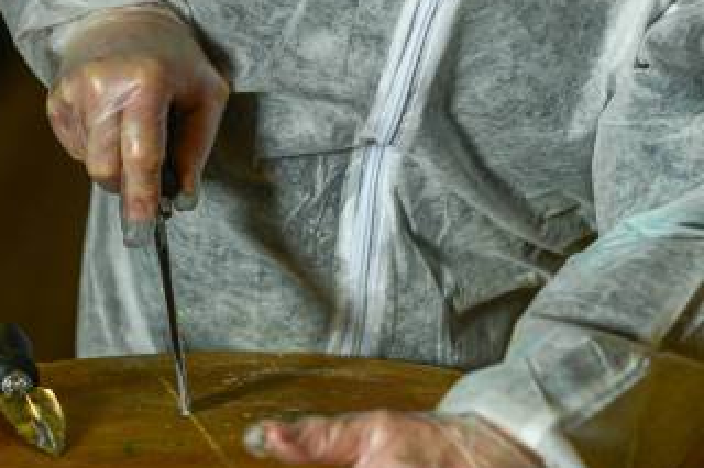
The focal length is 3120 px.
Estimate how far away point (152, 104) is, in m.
1.931
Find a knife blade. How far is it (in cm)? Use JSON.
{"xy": [170, 291], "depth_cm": 192.5}
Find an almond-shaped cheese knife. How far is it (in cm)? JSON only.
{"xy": [16, 385], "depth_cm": 185.4}
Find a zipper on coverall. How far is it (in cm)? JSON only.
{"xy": [399, 97], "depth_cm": 199.5}
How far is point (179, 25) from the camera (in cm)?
200.0
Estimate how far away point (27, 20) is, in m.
2.052
